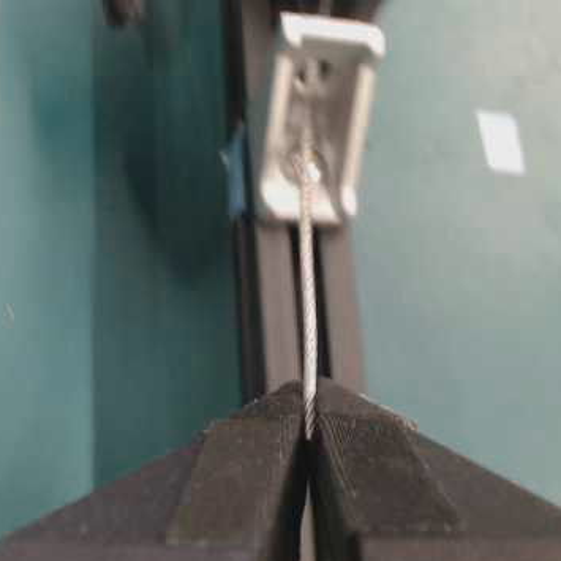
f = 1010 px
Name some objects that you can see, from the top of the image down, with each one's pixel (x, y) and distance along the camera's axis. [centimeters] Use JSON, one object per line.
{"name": "white metal bracket", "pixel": [323, 68], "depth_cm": 18.8}
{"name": "white paper piece", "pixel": [500, 136], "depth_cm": 26.5}

